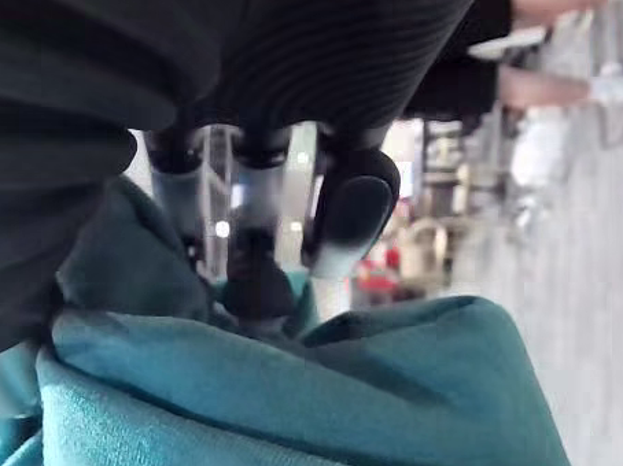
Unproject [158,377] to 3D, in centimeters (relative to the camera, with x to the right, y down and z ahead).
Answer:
(-2.5, 2.4, 6.4)

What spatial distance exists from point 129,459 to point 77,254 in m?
0.044

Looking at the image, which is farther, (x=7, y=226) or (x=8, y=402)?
(x=8, y=402)

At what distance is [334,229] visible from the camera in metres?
0.117

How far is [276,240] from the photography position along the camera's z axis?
123 millimetres

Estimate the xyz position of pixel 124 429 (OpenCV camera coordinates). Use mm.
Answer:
(-29, 31, 59)

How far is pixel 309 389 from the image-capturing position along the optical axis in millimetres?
69

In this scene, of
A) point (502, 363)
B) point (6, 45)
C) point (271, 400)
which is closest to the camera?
point (6, 45)

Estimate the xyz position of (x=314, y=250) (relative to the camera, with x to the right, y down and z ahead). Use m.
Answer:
(0.001, 0.005, 0.123)

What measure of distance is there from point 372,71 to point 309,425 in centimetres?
6.1

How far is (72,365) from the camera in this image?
6.6cm

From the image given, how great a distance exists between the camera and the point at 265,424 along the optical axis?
0.213 ft

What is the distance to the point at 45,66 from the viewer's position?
0.136 ft

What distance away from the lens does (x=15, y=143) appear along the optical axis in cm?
4.3

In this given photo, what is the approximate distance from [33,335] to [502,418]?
0.298 ft

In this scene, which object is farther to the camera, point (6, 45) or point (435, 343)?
point (435, 343)

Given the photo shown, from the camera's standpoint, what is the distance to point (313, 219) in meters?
0.119

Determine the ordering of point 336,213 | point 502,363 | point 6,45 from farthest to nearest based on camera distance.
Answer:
point 336,213, point 502,363, point 6,45

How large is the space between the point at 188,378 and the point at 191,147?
56 mm

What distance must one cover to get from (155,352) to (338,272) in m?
0.073

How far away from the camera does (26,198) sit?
0.161ft

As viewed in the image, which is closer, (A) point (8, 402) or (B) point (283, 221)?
(A) point (8, 402)
